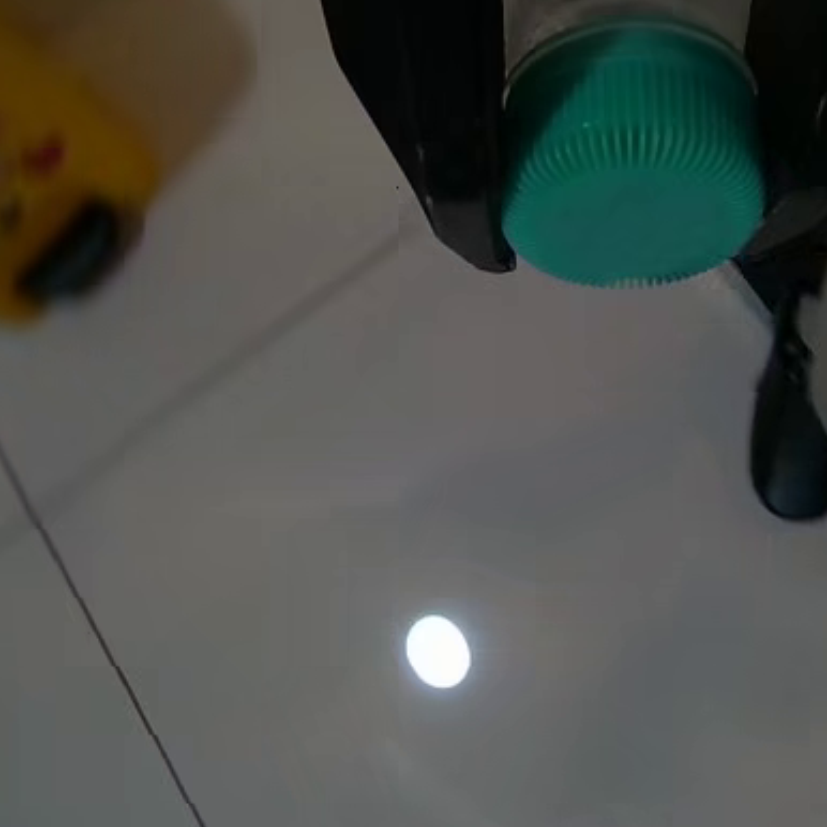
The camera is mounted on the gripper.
Can I get the width of the green ribbed cap? I need it in cm. Roughly is fine. 2 cm
